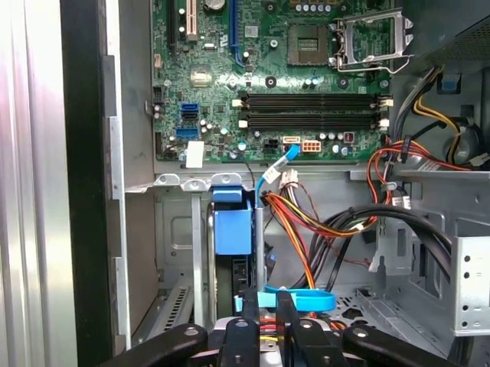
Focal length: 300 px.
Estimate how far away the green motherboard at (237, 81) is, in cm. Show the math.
Real span ≈ 24.3 cm
Edge pixels: (153, 81), (389, 81)
Apparent span = 389 - 153 = 236 px
Depth = focal length × real span / apparent span = 300 × 24.3 / 236 = 30.9 cm
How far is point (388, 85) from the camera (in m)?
0.313
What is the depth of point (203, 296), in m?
0.183
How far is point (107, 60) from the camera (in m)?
0.157
